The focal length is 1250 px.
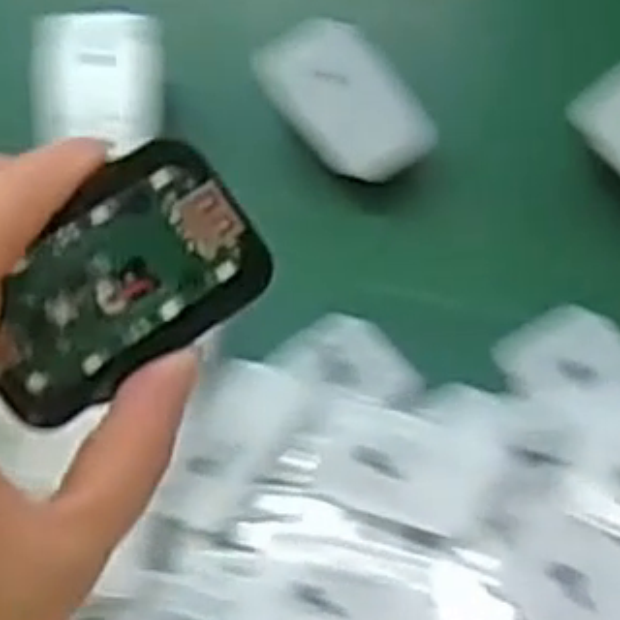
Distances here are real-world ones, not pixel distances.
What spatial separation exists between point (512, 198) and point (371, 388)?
0.420 feet

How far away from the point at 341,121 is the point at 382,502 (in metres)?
0.17

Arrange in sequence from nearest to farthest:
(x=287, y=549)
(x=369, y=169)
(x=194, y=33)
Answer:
1. (x=287, y=549)
2. (x=369, y=169)
3. (x=194, y=33)

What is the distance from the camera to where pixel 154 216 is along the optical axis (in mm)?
286

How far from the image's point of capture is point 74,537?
27.2 centimetres

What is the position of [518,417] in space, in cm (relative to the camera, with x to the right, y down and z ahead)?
(7.9, 4.1, 46.8)

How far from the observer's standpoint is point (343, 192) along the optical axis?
1.868ft

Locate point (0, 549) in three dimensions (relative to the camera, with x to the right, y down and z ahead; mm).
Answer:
(-64, 50, 262)

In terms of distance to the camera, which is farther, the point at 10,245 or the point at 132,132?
the point at 132,132

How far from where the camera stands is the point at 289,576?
0.44 metres

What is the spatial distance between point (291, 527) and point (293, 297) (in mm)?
108

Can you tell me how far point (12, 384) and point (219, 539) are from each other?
0.640ft

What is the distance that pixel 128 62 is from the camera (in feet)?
1.84

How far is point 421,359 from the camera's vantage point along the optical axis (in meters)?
0.49

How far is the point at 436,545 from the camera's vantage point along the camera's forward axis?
44.3 cm

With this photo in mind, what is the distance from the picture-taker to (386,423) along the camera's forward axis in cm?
47.6

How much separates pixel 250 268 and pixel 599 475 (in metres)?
0.21

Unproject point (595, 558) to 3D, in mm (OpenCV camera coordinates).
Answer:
(101, 88, 432)

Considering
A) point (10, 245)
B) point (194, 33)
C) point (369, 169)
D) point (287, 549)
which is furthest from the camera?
point (194, 33)

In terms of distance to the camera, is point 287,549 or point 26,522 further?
point 287,549

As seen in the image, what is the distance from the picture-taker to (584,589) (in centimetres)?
42.7

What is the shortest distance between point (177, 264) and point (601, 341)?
0.814 feet
